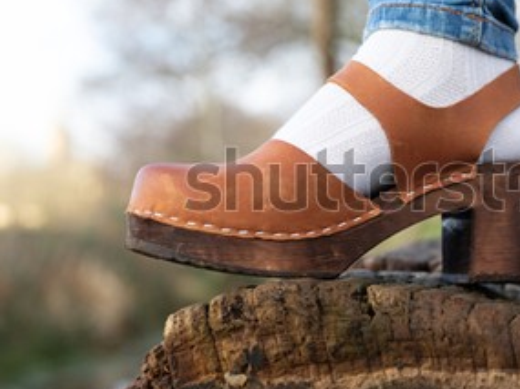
The wooden clog shoe @ (342, 220) and the wooden sole @ (466, 249) sit about 8.4 cm from each other.
Measured across, the white sock @ (415, 79) comes to 8.1 cm.
